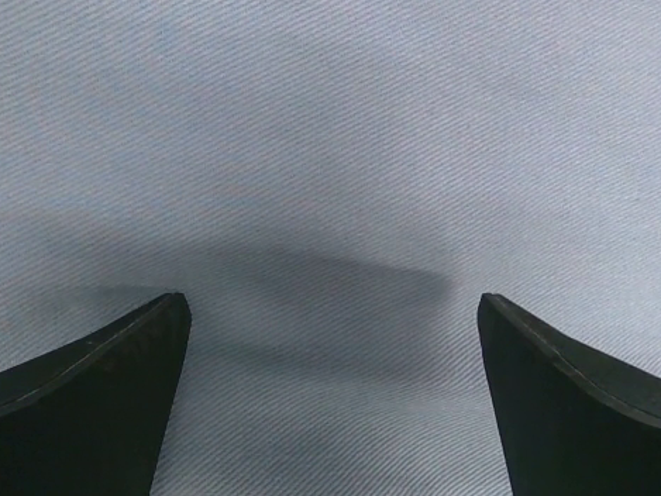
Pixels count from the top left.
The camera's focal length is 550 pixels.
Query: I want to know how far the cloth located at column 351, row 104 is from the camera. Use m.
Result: 0.151 m
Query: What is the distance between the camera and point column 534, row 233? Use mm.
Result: 165 mm
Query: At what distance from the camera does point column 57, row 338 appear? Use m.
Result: 0.150 m
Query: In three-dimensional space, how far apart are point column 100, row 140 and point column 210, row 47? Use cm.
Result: 3.7 cm
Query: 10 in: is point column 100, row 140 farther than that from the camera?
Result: no
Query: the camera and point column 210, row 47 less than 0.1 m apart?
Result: no
